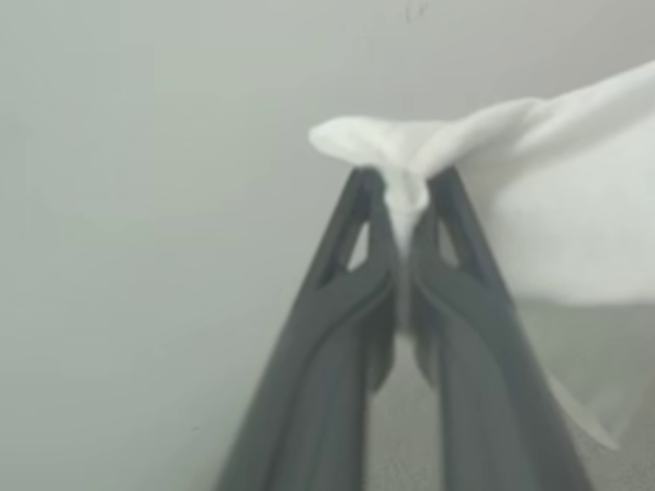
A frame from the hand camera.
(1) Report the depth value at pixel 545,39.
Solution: Pixel 545,39 sits about 57.2 centimetres away.
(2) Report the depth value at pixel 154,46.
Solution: Pixel 154,46 sits about 57.9 centimetres away.
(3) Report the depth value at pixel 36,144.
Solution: Pixel 36,144 sits about 62.0 centimetres away.
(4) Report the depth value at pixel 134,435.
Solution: Pixel 134,435 sits about 77.9 centimetres away.
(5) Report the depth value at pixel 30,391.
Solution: Pixel 30,391 sits about 74.8 centimetres away.
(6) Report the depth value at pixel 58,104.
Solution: Pixel 58,104 sits about 60.3 centimetres away.
